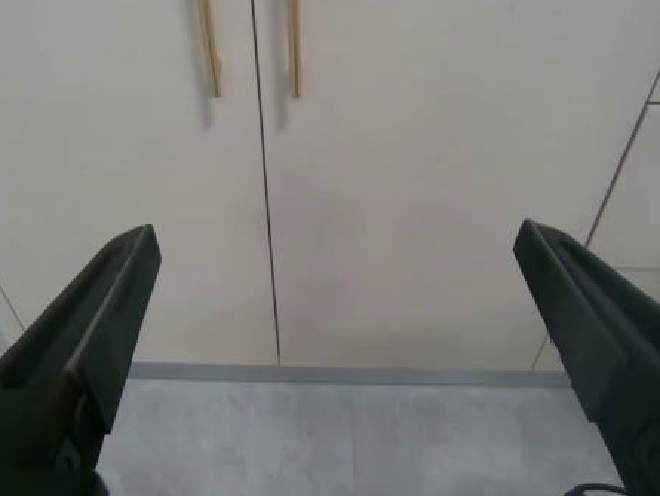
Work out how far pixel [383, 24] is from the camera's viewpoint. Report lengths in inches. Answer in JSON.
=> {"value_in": 17.3}
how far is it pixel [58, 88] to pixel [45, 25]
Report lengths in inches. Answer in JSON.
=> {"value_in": 2.3}
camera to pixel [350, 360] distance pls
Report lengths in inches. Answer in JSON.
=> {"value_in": 28.4}
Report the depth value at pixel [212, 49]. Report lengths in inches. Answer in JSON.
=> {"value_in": 16.7}
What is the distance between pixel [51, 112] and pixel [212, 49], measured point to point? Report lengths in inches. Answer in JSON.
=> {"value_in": 7.7}
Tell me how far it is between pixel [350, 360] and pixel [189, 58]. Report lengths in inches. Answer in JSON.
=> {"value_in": 18.5}
